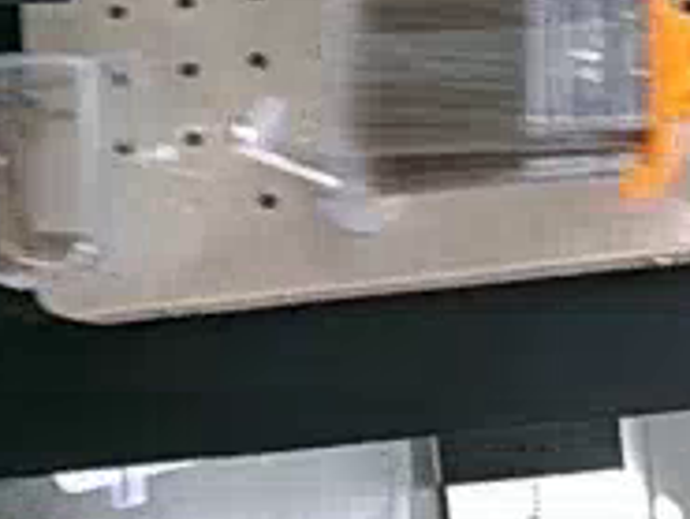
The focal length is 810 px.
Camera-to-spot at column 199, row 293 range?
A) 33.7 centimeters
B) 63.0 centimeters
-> A
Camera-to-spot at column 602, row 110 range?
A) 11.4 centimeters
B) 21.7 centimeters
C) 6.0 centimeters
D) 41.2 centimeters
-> B
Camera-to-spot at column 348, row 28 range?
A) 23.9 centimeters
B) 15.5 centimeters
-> A
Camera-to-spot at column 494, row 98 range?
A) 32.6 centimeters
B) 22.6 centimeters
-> B
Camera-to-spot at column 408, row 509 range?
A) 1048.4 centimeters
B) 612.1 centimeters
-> B
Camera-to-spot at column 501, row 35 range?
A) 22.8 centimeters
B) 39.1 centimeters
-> A
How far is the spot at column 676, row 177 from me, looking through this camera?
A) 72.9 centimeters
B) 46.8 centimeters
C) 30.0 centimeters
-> C
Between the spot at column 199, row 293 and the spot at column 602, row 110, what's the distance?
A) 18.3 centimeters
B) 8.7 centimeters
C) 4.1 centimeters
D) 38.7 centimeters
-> A
